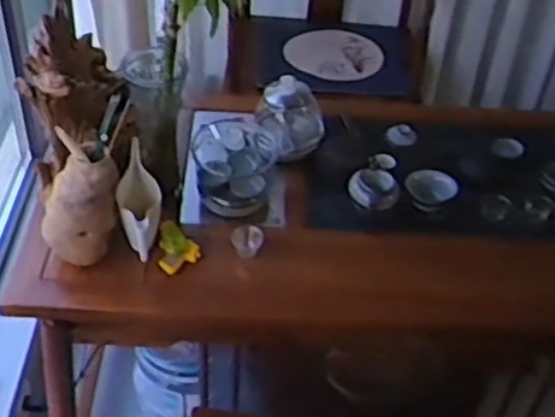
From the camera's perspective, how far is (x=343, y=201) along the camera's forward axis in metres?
1.469

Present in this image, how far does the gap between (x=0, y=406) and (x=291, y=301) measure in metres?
0.842

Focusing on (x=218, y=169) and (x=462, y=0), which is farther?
(x=462, y=0)

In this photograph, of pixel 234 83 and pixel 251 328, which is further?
pixel 234 83

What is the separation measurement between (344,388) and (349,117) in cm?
58.0

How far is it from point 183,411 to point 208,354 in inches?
9.52

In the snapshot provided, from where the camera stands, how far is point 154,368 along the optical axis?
170.6 cm

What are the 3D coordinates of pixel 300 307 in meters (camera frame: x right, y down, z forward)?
(0.039, 0.170, 1.324)

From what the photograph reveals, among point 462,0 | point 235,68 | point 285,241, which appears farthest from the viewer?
point 462,0

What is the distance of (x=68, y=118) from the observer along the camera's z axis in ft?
4.170

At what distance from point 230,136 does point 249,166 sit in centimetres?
6.7

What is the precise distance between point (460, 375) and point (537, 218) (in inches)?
13.40

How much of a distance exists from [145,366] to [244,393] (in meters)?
0.230

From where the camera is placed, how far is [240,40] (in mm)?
2059

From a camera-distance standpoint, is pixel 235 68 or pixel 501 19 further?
pixel 501 19

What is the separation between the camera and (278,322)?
4.437ft

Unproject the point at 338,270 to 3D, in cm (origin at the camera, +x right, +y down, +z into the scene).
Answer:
(10.5, 10.6, 132.3)

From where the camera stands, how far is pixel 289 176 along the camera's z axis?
149.4 cm

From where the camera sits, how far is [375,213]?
1.442 meters

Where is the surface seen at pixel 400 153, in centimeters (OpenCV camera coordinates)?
(26.0, -11.6, 163.4)

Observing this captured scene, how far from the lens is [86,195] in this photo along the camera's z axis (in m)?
1.210

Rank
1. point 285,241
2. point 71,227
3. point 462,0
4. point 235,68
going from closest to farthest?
point 71,227, point 285,241, point 235,68, point 462,0

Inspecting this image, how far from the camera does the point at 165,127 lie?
1335mm
